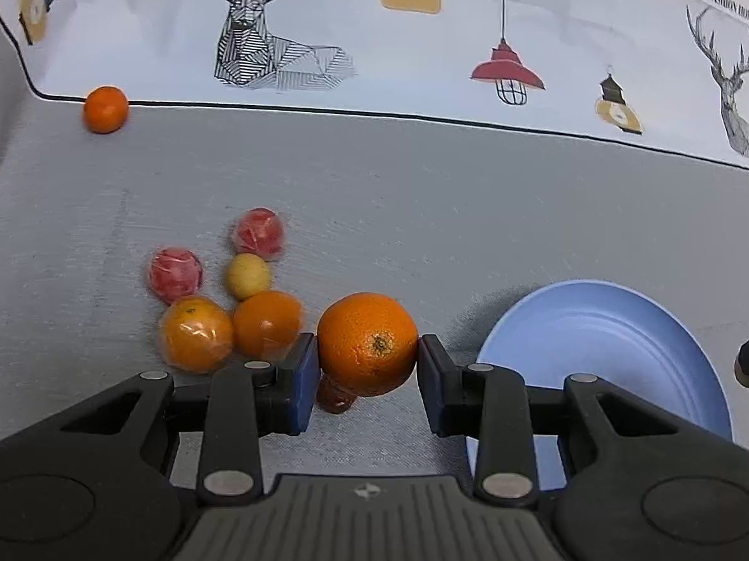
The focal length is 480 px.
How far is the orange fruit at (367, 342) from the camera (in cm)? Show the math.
Physical span ≈ 3.4 cm
Opposite edges: (367, 293), (367, 396)
Span in the image = 396 - 293 = 103 px
Depth = focal length · physical span / span in the image = 480 · 3.4 / 103 = 15.8 cm
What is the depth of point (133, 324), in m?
0.241
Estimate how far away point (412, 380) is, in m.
0.253
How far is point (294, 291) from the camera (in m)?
0.277
